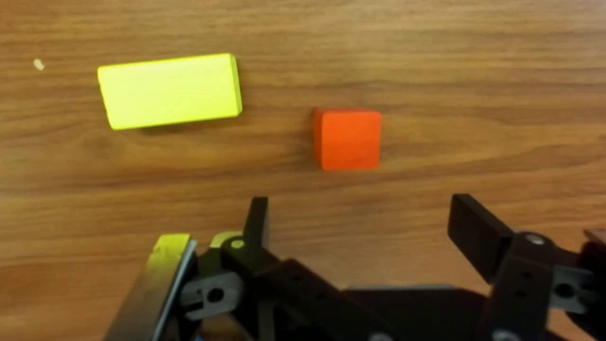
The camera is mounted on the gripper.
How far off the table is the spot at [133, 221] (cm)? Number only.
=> 0.0
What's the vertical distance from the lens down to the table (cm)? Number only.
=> 20.5
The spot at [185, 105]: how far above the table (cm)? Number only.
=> 3.3
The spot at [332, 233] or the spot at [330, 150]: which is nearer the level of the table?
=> spot at [332, 233]
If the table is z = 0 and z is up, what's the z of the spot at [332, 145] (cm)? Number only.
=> 3.7
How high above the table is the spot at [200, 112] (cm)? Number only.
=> 3.3
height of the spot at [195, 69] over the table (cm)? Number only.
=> 3.3
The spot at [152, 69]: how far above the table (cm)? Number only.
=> 3.4
